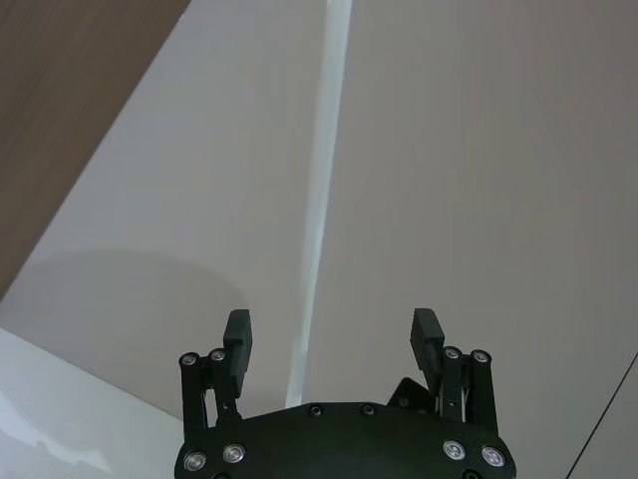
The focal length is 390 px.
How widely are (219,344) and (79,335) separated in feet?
0.729

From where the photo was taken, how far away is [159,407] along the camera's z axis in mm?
647

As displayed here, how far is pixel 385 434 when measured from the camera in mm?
111

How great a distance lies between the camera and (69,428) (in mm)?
498

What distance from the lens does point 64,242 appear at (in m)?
0.603

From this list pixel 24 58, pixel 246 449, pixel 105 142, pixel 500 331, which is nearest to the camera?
pixel 246 449

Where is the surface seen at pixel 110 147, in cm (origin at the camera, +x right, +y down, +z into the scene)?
(-31.8, -14.4, 59.6)

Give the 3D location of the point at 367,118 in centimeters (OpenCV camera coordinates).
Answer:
(7.6, -19.1, 60.8)

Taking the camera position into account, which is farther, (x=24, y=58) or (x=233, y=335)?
(x=24, y=58)

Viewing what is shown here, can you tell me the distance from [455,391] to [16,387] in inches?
23.70

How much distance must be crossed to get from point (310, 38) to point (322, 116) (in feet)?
0.390

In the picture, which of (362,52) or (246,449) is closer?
(246,449)

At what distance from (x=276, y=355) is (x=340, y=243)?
212 mm

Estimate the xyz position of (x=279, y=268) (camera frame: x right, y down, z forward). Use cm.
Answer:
(-6.2, 4.4, 63.3)

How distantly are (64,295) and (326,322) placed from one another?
0.416 m

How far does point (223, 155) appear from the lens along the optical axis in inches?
24.05

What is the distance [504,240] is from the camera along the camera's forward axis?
0.645 metres

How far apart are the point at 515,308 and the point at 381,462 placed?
644 mm

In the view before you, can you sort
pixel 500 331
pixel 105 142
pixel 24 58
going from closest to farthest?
pixel 24 58 → pixel 105 142 → pixel 500 331

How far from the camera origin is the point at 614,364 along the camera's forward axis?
2.271 feet

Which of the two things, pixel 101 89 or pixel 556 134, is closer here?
pixel 101 89

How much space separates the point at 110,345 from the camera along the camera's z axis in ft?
2.060

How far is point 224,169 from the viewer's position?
613mm
